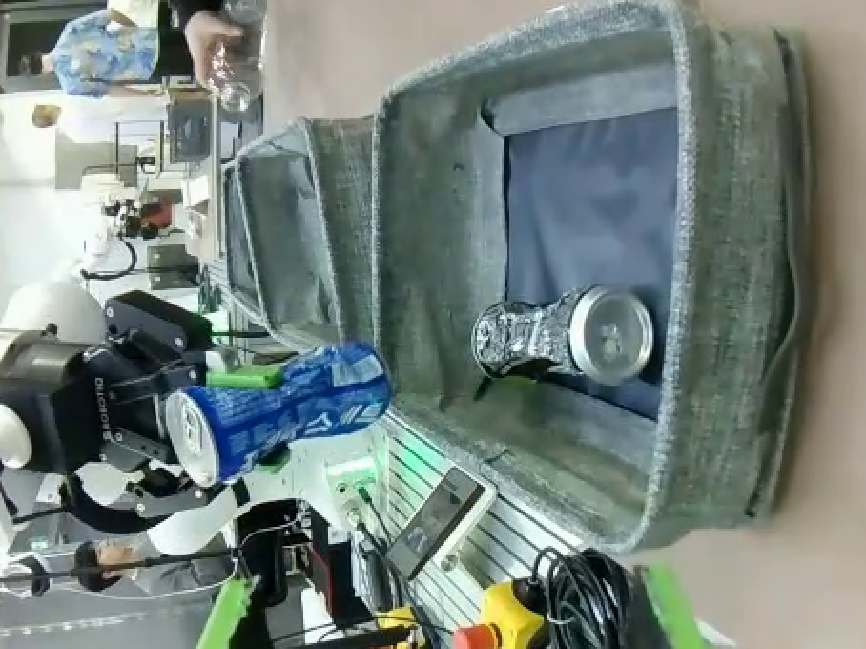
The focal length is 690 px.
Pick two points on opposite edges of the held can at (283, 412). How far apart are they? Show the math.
Real span ≈ 13.4 cm
Edges: (172, 444), (389, 383)
Span in the image = √((389 − 172)² + (444 − 383)²) = 225 px
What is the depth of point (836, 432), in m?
0.254
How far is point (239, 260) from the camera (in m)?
1.116
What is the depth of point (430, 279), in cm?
49.2
